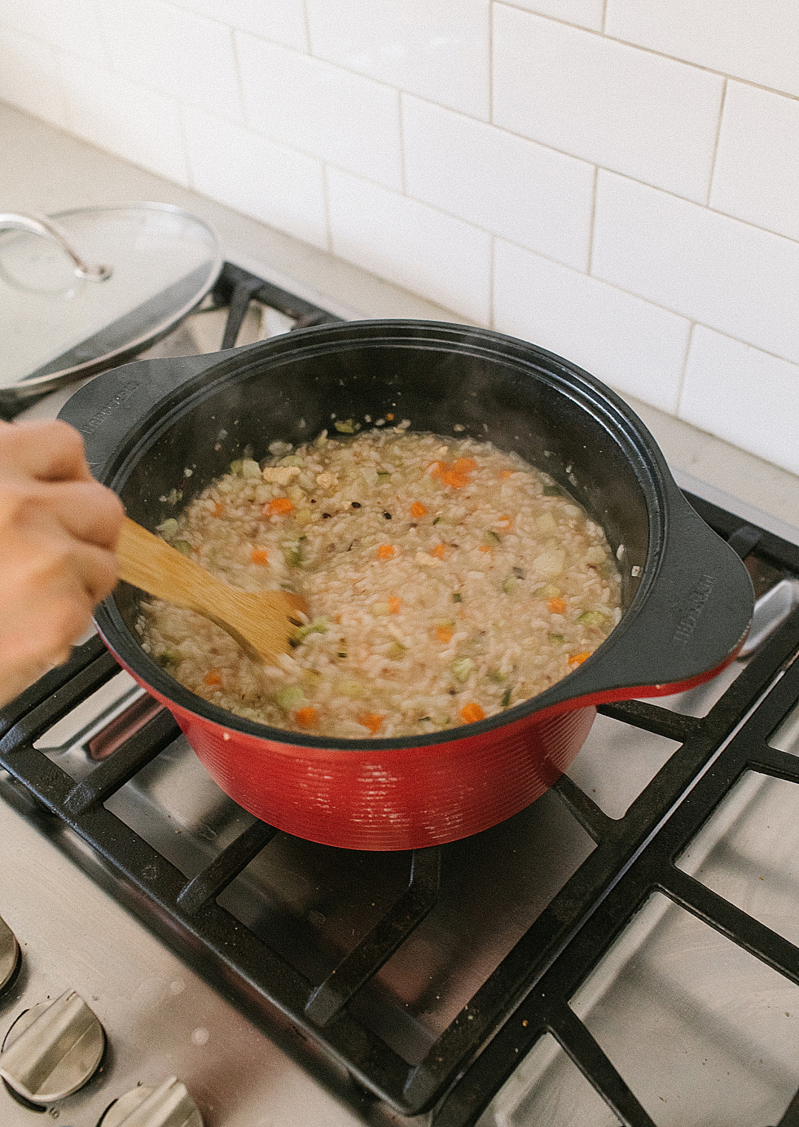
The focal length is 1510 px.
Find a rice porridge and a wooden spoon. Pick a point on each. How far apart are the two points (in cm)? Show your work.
Rice porridge: at (390, 585), depth ≈ 74.3 cm
Wooden spoon: at (208, 593), depth ≈ 64.3 cm
Difference across the image ≈ 7.7 cm
Depth difference = 74.3 − 64.3 = 10.0 cm
Total distance = √(difference across the image² + depth difference²) = √(7.7² + 10.0²) = 12.6 cm
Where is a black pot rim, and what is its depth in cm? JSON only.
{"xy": [651, 471], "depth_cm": 64.8}
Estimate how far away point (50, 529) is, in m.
0.515
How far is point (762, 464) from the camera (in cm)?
81.7
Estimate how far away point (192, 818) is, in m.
0.698
